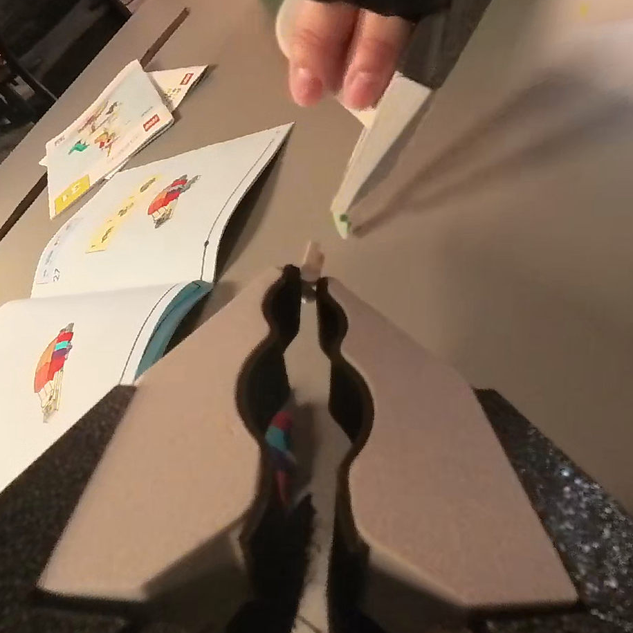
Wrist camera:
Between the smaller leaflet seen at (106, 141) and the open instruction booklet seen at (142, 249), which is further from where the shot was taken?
The smaller leaflet
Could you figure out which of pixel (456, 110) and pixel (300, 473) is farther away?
Pixel (456, 110)
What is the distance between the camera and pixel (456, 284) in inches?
Approx. 8.0 inches
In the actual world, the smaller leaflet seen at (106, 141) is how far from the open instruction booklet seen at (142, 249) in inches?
Approx. 8.4 inches
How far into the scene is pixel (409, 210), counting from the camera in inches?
Approx. 9.4 inches
